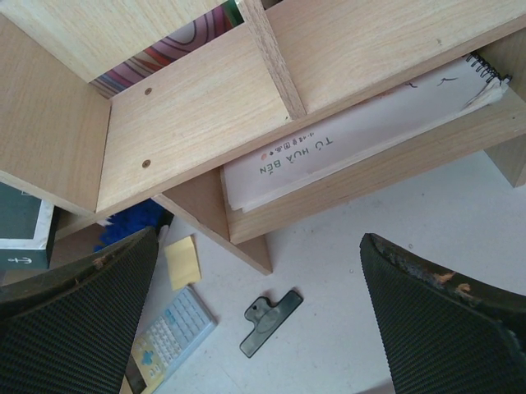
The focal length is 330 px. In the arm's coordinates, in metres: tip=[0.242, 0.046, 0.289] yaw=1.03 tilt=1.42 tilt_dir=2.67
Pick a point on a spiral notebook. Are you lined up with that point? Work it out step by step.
Spiral notebook: at (464, 85)
Going straight down, the gripper lands at: (361, 330)
Offset right in the picture ≈ 0.145 m
Offset up in the picture ≈ 0.188 m
Picture right, in the arm's axes = (cos(yaw), sin(yaw)) = (cos(1.03), sin(1.03)) = (0.515, 0.857)
Picture up, in the arm's axes = (-sin(yaw), cos(yaw)) = (-0.857, 0.515)
Move = offset right × picture right + offset up × picture up = 0.145 × (0.515, 0.857) + 0.188 × (-0.857, 0.515) = (-0.086, 0.221) m
Goal = tip + move = (0.242, 0.046) + (-0.086, 0.221) = (0.156, 0.267) m
Length of the move = √((-0.086)² + 0.221²) = 0.237 m
Lined up (within 0.02 m)? 0.237 ≥ 0.02, so no
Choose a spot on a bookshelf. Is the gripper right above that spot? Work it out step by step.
Bookshelf: at (236, 94)
Going straight down, the gripper lands at: (361, 330)
Offset right in the picture ≈ -0.037 m
Offset up in the picture ≈ 0.146 m
Picture right, in the arm's axes = (cos(yaw), sin(yaw)) = (cos(1.03), sin(1.03)) = (0.515, 0.857)
Picture up, in the arm's axes = (-sin(yaw), cos(yaw)) = (-0.857, 0.515)
Move = offset right × picture right + offset up × picture up = -0.037 × (0.515, 0.857) + 0.146 × (-0.857, 0.515) = (-0.144, 0.043) m
Goal = tip + move = (0.242, 0.046) + (-0.144, 0.043) = (0.098, 0.089) m
Length of the move = √((-0.144)² + 0.043²) = 0.150 m
Lined up (within 0.02 m)? 0.150 ≥ 0.02, so no
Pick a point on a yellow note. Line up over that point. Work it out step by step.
Yellow note: at (182, 256)
Going straight down, the gripper lands at: (361, 330)
Offset right in the picture ≈ -0.263 m
Offset up in the picture ≈ 0.123 m
Picture right, in the arm's axes = (cos(yaw), sin(yaw)) = (cos(1.03), sin(1.03)) = (0.515, 0.857)
Picture up, in the arm's axes = (-sin(yaw), cos(yaw)) = (-0.857, 0.515)
Move = offset right × picture right + offset up × picture up = -0.263 × (0.515, 0.857) + 0.123 × (-0.857, 0.515) = (-0.241, -0.162) m
Goal = tip + move = (0.242, 0.046) + (-0.241, -0.162) = (0.001, -0.116) m
Length of the move = √((-0.241)² + (-0.162)²) = 0.290 m
Lined up already (within 0.02 m)? 0.290 ≥ 0.02, so no
